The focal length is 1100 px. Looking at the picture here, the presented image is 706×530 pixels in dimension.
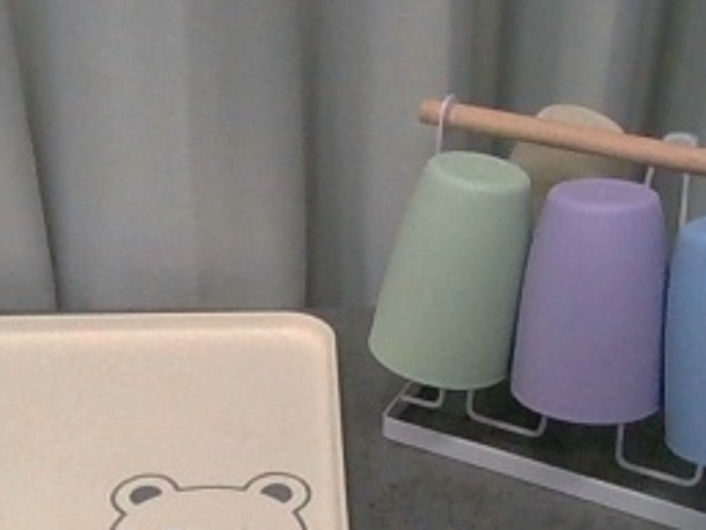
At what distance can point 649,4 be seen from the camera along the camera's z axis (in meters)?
0.71

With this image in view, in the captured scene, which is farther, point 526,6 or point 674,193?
point 526,6

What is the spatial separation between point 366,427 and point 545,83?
26.0 cm

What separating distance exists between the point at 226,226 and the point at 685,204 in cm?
31.5

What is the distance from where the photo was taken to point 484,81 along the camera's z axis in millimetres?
733

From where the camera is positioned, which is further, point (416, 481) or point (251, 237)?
point (251, 237)

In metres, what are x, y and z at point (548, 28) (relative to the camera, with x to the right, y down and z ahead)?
(0.124, -0.150, 0.721)

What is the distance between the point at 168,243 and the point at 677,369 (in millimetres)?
361

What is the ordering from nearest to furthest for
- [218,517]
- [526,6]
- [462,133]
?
[218,517], [462,133], [526,6]

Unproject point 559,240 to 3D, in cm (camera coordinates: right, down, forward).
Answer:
(9.9, -1.1, 53.6)

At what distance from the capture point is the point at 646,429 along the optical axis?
0.62m

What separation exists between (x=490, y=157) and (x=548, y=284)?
3.20 inches

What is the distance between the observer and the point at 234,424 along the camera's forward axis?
25.32 inches

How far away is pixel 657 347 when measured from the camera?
1.773ft

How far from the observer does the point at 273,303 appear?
0.77 m

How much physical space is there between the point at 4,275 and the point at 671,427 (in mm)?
457

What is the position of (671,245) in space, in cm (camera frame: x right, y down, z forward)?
(15.5, -0.9, 54.5)

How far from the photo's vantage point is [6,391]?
67.0 centimetres

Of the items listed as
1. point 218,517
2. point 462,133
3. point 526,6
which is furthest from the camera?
point 526,6

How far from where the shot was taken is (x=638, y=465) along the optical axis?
0.60 metres

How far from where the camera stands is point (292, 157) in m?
0.74

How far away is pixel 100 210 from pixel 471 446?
0.987 ft
